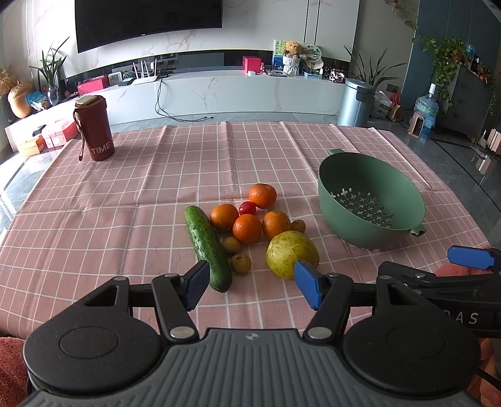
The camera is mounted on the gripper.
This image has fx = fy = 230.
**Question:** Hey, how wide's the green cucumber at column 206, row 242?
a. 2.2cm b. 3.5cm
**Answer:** b. 3.5cm

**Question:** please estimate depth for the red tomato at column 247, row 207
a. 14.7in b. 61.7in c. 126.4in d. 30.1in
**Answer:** a. 14.7in

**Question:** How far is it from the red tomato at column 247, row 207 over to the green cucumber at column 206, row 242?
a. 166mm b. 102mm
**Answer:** b. 102mm

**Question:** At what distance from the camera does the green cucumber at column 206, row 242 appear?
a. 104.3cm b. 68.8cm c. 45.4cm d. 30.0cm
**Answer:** d. 30.0cm

